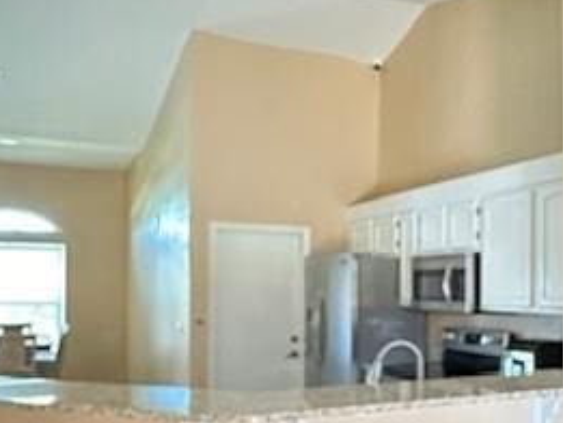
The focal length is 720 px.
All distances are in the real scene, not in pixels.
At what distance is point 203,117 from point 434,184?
1.91 meters

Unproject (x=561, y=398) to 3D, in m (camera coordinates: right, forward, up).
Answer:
(1.20, 2.91, -0.80)

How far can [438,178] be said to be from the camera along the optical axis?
5.53 meters

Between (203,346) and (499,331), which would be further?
(203,346)

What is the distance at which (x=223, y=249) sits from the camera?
19.2 feet

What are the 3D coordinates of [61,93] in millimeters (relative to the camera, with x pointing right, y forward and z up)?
(-2056, 7257, 1081)

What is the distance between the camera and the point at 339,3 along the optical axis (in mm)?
5658

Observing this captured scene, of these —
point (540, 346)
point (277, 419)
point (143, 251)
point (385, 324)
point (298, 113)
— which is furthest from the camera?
point (143, 251)

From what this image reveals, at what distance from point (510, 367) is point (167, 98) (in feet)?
14.5

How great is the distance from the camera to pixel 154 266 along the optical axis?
777cm

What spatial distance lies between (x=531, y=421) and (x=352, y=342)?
2.21 metres

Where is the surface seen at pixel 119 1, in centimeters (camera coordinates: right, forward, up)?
(-115, 559, 150)

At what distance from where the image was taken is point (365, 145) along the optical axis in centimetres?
642

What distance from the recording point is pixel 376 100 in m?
6.48

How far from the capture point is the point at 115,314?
10.2 metres

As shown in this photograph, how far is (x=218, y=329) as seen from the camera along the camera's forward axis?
5823mm

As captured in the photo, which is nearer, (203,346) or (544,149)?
(544,149)

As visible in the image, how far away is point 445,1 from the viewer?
5376 millimetres

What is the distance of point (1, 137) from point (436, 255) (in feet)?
18.3

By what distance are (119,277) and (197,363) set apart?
16.0 feet

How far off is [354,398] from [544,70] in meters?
2.96

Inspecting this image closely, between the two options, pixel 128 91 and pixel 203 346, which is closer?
pixel 203 346

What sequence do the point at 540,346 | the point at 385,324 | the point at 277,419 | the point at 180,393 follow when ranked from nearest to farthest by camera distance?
1. the point at 277,419
2. the point at 180,393
3. the point at 540,346
4. the point at 385,324
